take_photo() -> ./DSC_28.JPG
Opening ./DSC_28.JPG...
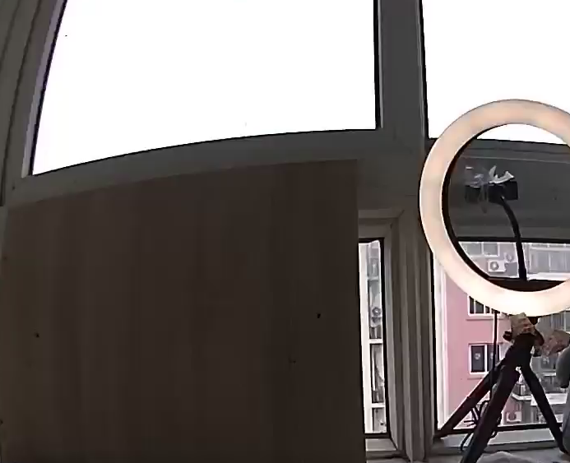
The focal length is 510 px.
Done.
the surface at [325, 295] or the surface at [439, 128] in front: the surface at [325, 295]
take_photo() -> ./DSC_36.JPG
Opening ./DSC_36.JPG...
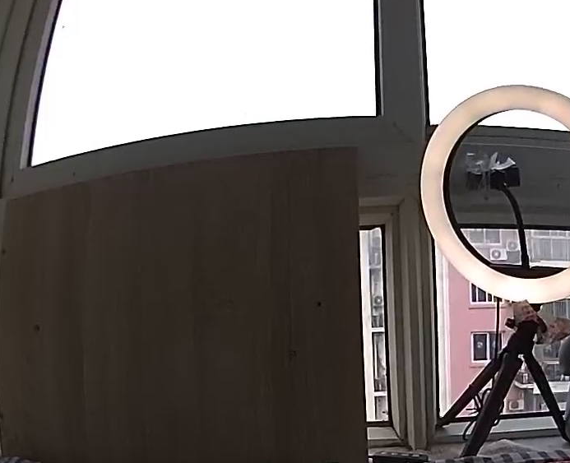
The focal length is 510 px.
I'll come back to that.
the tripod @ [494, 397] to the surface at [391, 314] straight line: 188 millimetres
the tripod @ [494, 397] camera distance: 532 millimetres
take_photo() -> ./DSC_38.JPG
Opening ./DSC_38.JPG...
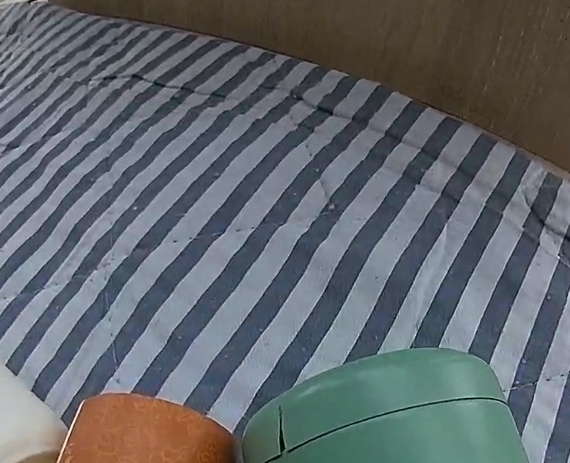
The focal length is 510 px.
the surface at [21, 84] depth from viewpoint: 347 millimetres
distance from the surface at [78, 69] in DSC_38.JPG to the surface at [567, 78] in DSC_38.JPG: 324 millimetres
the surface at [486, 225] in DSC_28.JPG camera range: 620 millimetres
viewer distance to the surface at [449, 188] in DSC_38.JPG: 245 millimetres
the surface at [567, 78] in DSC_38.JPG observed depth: 252 millimetres
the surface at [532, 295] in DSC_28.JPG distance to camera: 533 millimetres
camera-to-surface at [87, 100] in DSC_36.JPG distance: 813 millimetres
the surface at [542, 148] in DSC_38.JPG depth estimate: 283 millimetres
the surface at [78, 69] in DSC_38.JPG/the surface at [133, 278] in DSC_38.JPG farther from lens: the surface at [78, 69] in DSC_38.JPG
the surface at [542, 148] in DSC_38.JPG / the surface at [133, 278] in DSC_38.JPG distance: 241 millimetres
